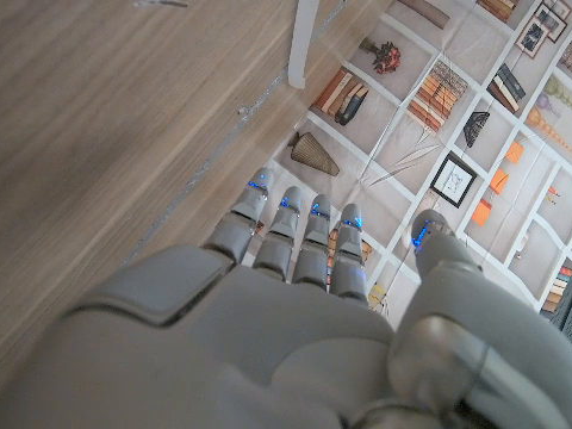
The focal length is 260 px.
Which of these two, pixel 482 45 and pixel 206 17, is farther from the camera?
pixel 482 45

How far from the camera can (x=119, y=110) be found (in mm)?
189

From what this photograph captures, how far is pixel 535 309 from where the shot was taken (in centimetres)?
62.5

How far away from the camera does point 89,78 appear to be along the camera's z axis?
0.16 m

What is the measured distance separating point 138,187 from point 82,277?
0.10 meters

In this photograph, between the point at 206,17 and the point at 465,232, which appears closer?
the point at 206,17

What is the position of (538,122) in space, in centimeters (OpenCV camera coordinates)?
(72.8, -24.8, 67.3)

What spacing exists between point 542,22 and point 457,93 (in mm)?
385

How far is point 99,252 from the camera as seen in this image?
0.911ft

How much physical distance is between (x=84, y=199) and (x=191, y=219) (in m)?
0.23

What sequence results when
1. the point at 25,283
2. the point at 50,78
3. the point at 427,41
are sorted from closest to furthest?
the point at 50,78, the point at 25,283, the point at 427,41

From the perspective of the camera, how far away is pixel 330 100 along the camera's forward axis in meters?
0.66

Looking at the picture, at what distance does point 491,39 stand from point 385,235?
62.3 centimetres

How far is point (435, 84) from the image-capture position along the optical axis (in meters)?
0.68

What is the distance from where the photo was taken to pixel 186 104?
0.24m

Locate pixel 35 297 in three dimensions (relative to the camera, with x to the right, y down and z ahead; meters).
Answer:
(-0.195, 0.061, 0.241)

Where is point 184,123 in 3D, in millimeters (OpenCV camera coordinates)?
(-89, -75, 258)

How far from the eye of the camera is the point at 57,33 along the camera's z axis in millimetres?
134

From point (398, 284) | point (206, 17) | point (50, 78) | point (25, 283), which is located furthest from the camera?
point (398, 284)

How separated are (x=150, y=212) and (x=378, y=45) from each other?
2.233 ft

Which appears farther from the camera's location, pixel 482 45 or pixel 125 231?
pixel 482 45

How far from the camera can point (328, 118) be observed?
65.5cm

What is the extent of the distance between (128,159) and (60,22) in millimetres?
103
